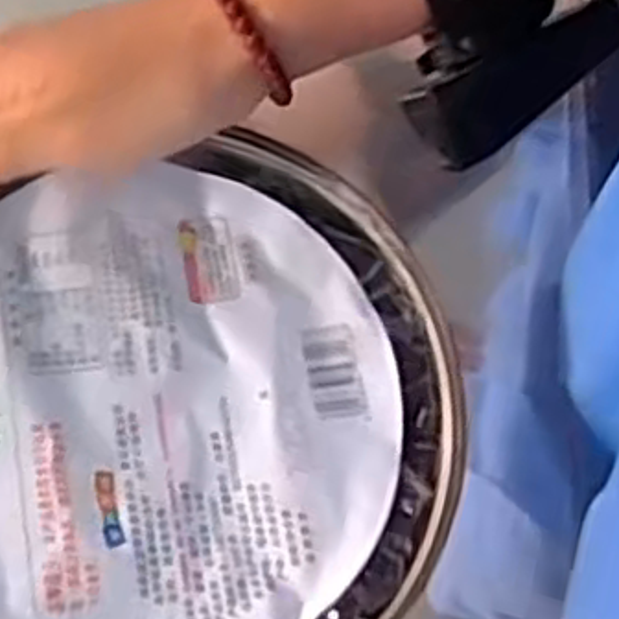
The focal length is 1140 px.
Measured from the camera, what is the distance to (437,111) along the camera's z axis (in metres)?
0.35

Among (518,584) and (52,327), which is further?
(518,584)

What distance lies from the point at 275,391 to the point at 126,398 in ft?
0.15

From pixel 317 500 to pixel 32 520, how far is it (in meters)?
0.08

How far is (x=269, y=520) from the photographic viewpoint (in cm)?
34.5

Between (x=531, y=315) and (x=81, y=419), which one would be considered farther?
(x=531, y=315)

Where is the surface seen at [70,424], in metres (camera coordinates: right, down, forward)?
(-0.070, 0.033, 0.334)

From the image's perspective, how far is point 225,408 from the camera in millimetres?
352

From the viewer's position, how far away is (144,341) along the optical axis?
349 millimetres

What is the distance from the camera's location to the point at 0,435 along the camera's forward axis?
32.6cm

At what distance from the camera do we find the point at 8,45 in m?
0.33

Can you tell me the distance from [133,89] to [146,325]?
77mm

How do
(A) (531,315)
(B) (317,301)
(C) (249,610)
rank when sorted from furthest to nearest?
(A) (531,315), (B) (317,301), (C) (249,610)

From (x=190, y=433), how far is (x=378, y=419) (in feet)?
0.19

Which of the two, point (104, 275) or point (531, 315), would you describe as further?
point (531, 315)

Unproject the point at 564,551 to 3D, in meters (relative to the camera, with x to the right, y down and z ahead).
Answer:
(0.093, 0.088, 0.438)

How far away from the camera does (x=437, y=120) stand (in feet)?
1.17

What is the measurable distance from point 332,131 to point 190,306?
17.3 cm

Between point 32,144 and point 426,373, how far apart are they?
0.14 meters

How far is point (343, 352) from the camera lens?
0.37 meters

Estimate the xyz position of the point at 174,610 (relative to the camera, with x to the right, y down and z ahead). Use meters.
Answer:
(-0.038, 0.084, 0.328)

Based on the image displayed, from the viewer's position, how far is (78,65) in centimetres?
31.2

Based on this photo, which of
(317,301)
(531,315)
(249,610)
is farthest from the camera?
(531,315)
